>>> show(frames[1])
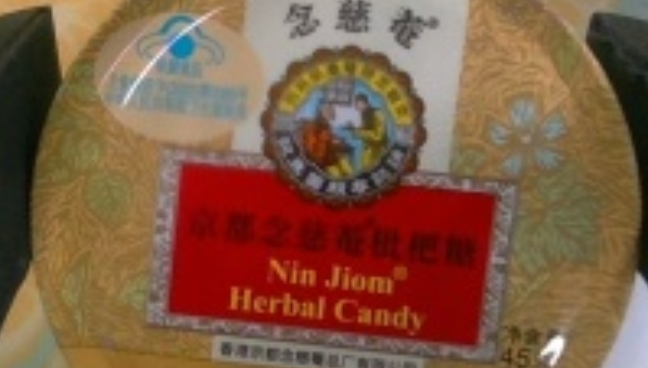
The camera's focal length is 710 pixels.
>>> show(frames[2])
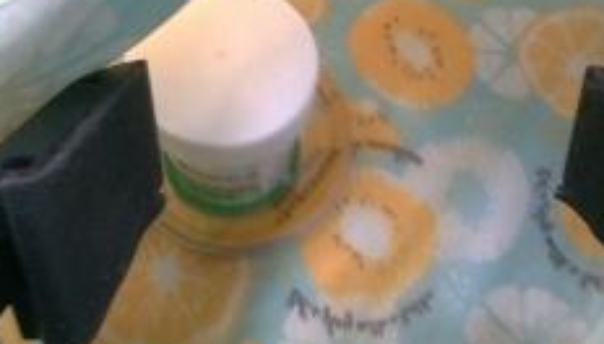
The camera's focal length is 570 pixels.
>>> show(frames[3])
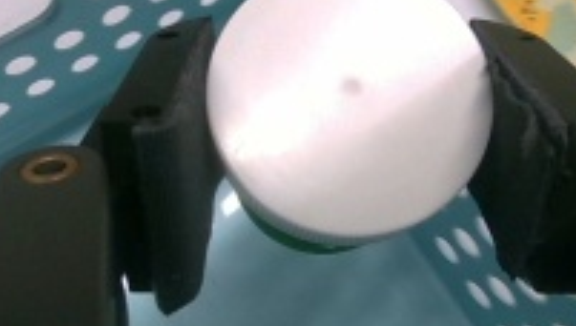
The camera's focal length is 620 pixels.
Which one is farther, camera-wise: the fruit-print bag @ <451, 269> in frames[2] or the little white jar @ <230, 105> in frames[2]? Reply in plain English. The fruit-print bag lies farther out.
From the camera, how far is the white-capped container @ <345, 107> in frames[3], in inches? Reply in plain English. The camera is 3.2 inches from the white-capped container @ <345, 107> in frames[3].
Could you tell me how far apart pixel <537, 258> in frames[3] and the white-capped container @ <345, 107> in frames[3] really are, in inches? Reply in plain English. I'd say 1.2 inches.
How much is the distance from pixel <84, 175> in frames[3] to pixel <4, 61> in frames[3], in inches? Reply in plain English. That's roughly 4.3 inches.
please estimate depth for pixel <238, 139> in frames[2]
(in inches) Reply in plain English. Maybe 4.5 inches.
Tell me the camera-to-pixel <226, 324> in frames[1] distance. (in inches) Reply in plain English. The depth is 3.0 inches.
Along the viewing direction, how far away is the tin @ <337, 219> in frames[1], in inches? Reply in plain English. It's 2.9 inches away.
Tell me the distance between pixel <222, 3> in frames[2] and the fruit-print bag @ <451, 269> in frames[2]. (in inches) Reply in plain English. They're about 4.5 inches apart.
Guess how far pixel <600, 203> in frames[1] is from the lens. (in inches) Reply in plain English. Estimated at 3.0 inches.
